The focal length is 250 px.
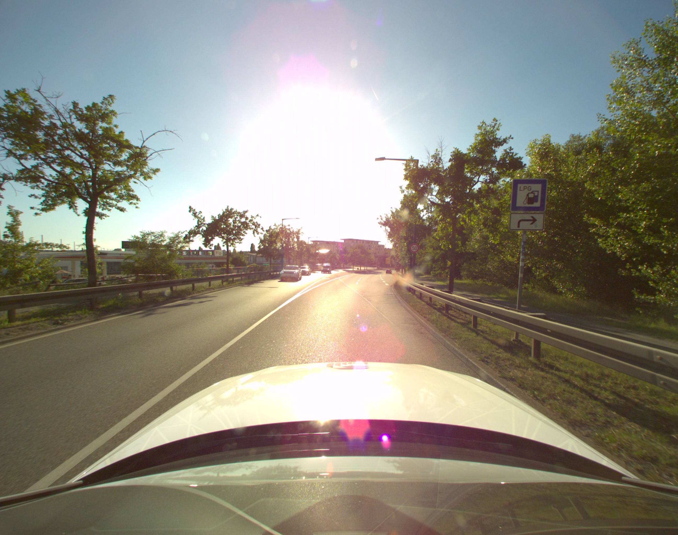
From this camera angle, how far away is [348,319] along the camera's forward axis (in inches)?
301

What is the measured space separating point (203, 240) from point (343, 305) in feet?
48.4

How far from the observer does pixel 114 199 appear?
877 centimetres

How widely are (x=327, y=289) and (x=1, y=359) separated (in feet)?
47.7

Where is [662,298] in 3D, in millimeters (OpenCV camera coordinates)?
(7543, 772, 5995)

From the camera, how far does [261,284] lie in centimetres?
2098

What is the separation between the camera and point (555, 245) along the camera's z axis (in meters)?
12.0

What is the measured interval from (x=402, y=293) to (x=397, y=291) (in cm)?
144

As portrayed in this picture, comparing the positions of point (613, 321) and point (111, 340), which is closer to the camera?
point (111, 340)

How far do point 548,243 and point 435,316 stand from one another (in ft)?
23.6

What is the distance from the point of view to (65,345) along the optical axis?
4.82 meters

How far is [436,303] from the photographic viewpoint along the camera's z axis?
975 cm

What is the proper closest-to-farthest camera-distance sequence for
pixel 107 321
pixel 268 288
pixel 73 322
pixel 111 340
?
pixel 111 340 < pixel 73 322 < pixel 107 321 < pixel 268 288

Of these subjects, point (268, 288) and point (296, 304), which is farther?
point (268, 288)

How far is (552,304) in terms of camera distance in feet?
30.8

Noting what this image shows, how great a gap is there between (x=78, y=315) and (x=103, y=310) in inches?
29.0

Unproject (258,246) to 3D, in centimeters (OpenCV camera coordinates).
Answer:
(-1119, -254, 3318)

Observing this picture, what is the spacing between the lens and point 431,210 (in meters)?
9.73

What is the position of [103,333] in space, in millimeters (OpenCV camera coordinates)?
(-5347, 1499, 5653)

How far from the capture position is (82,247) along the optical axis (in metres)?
8.43

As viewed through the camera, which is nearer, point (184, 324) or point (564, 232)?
point (184, 324)

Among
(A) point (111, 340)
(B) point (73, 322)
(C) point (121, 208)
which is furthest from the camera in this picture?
(C) point (121, 208)

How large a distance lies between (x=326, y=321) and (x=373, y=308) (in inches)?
113
